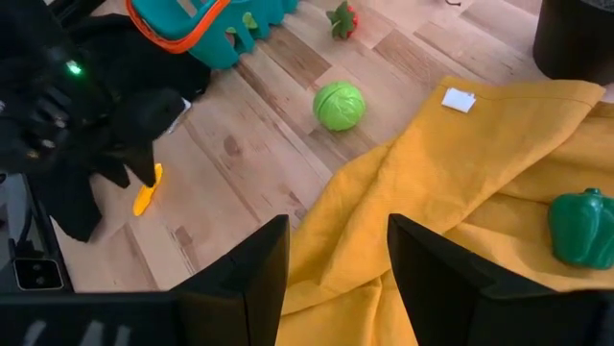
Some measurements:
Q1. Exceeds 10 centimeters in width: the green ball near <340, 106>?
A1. no

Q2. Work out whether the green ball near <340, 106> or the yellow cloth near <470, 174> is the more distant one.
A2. the green ball

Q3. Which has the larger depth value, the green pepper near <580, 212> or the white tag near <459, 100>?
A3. the white tag

